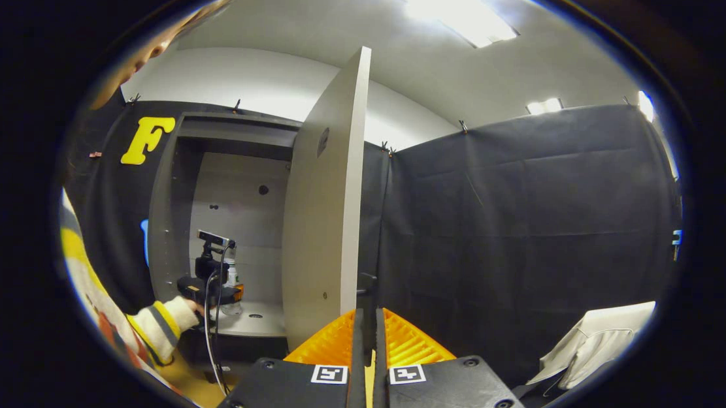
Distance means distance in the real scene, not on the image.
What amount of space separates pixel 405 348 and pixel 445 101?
2.687 meters

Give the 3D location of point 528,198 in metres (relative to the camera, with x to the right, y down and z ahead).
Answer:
(0.621, -0.035, 0.616)

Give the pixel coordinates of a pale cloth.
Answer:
(594,347)

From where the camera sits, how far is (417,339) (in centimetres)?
7.9

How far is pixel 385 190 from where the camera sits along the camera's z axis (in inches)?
51.06

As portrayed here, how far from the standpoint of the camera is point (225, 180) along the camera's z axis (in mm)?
599

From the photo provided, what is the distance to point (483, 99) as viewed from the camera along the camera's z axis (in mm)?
1897

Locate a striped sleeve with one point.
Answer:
[156,324]

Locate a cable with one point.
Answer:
(208,341)

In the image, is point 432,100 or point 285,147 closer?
point 285,147

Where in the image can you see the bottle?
(231, 282)

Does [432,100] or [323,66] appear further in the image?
[432,100]

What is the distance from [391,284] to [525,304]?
715mm

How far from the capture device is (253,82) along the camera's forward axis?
1099 millimetres

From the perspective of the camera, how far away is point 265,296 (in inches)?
22.29

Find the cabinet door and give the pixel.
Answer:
(325, 190)

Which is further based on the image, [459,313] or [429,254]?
[429,254]

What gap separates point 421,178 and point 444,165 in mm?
156

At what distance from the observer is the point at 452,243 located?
86.3cm

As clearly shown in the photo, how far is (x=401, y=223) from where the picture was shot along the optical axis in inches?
44.68

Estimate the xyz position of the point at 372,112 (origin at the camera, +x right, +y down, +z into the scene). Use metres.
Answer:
(0.079, -0.909, 1.685)

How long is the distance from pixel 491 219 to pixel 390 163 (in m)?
0.777
